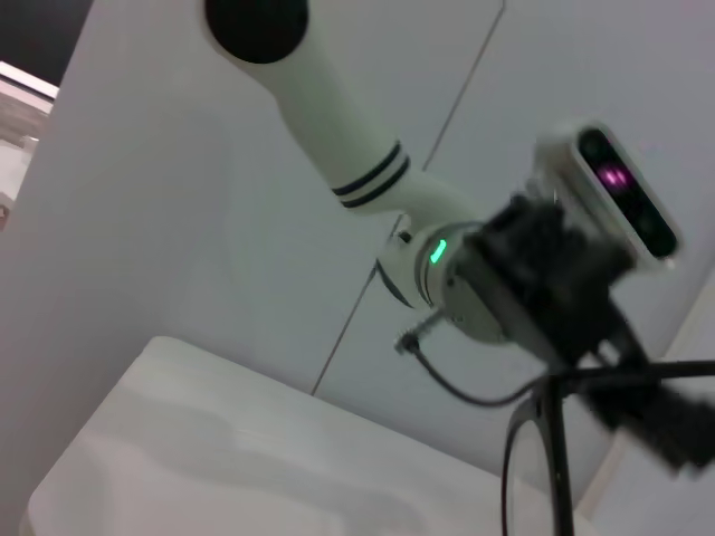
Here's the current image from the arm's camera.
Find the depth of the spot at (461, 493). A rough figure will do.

~74 centimetres

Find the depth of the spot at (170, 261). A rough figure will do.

~77 centimetres

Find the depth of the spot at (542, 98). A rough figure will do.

~78 centimetres

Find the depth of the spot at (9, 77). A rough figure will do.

~475 centimetres

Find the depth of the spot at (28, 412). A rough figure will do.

~78 centimetres

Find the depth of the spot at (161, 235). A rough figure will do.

~76 centimetres

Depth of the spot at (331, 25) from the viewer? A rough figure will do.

~74 centimetres

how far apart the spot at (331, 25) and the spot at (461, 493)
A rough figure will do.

~53 centimetres

